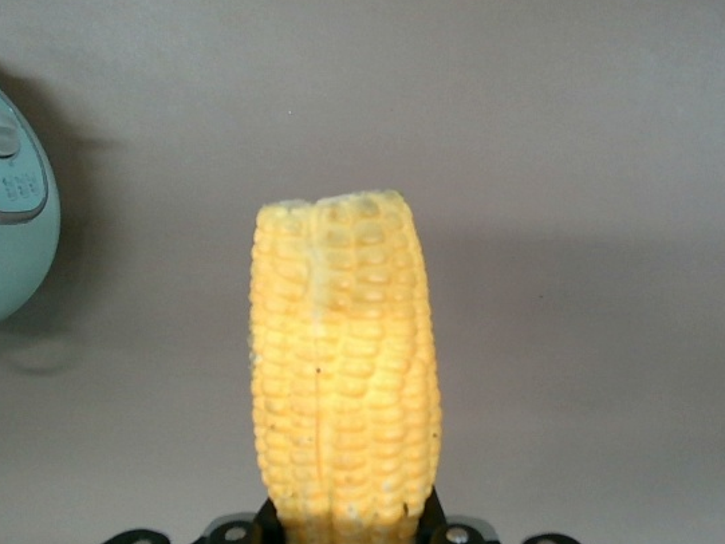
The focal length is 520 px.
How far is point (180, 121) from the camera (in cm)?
43.7
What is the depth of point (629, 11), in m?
0.42
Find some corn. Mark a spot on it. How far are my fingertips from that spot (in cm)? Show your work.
Where the fingertips would meet: at (361, 495), depth: about 16.4 cm
Corn: at (346, 397), depth: about 11.1 cm
Ahead = object depth - fingertip depth = 11.1 - 16.4 = -5.3 cm
Right of the fingertips: about 0.0 cm
Down from the fingertips: about -4.0 cm
Distance = sqrt(ahead^2 + right^2 + down^2) = sqrt((-5.3)^2 + 0.0^2 + (-4.0)^2) = 6.6 cm
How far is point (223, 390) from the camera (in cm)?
51.9
